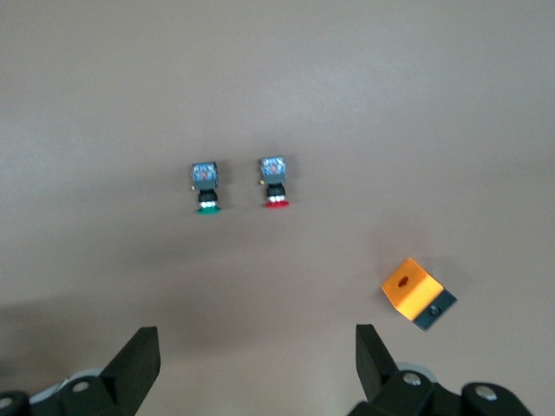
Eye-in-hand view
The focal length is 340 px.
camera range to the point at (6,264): 553 millimetres.
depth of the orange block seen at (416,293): 495 millimetres.
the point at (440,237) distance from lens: 555 millimetres.
